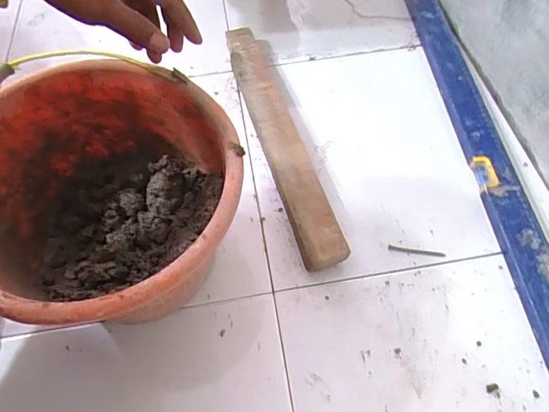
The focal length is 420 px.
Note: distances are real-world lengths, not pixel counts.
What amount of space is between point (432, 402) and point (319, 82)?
482 millimetres

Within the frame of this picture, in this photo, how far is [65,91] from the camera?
46.1 centimetres

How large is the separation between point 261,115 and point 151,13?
0.231m

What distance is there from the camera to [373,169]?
0.614 metres

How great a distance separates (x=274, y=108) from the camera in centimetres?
62.3

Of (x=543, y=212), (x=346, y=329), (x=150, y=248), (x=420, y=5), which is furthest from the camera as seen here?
(x=420, y=5)

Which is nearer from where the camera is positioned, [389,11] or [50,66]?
[50,66]

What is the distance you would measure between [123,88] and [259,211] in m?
0.227

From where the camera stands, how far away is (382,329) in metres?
0.487

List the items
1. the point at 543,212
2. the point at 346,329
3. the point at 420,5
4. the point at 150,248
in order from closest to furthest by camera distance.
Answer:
the point at 150,248 → the point at 346,329 → the point at 543,212 → the point at 420,5

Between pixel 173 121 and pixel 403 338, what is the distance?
0.361 m

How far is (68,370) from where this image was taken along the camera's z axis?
0.477m

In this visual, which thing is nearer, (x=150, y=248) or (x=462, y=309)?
(x=150, y=248)

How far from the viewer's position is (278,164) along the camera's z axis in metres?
0.558

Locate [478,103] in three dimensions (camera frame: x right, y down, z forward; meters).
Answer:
(0.305, -0.154, 0.628)

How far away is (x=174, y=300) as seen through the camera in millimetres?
437

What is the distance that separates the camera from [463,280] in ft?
1.693

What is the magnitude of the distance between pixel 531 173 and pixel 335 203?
0.935 ft

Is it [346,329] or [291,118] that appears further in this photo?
[291,118]

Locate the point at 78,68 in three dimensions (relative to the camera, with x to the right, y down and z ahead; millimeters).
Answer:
(-210, -148, 450)

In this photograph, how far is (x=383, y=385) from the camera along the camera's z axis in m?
0.457

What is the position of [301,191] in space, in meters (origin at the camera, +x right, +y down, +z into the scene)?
(0.035, -0.019, 0.540)

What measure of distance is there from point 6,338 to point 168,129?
1.030ft
